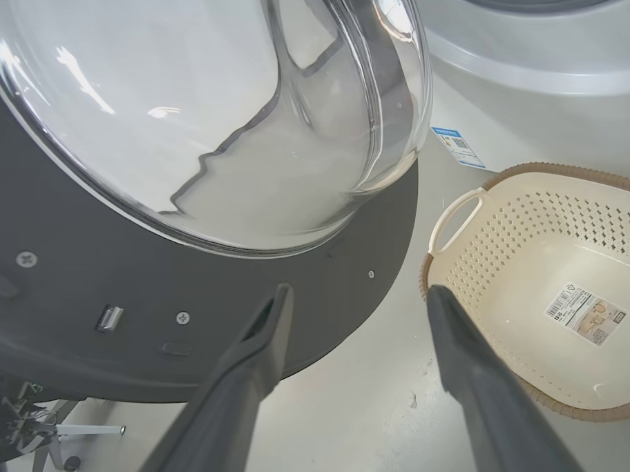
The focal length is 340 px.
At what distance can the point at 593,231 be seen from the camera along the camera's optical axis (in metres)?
0.422

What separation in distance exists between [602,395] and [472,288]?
215mm

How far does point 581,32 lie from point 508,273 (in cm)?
34.0

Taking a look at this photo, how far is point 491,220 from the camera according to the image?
481mm

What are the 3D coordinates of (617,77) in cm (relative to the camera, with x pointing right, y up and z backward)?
(27.6, 14.7, -28.9)

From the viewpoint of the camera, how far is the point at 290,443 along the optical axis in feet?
2.181

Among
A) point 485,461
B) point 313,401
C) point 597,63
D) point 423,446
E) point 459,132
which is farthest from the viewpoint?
point 313,401

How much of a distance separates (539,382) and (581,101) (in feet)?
0.995

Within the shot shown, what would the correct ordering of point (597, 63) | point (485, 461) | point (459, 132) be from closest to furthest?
point (485, 461) → point (597, 63) → point (459, 132)

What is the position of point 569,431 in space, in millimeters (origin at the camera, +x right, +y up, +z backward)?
(311, -240, -360)

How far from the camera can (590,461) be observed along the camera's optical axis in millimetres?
330

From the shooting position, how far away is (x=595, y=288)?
0.413 metres

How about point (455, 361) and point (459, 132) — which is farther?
point (459, 132)

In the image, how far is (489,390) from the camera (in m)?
0.061

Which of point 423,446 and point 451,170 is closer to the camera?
point 423,446

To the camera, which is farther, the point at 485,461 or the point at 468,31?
the point at 468,31

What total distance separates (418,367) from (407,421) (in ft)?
0.294

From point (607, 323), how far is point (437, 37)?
1.378 feet

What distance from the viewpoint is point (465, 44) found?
0.401m

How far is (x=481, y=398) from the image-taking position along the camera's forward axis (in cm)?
6.2

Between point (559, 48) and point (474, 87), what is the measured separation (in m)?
0.118

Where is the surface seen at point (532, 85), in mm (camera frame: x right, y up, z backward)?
(238, 167, -362)

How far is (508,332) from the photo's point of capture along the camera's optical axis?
0.468 meters
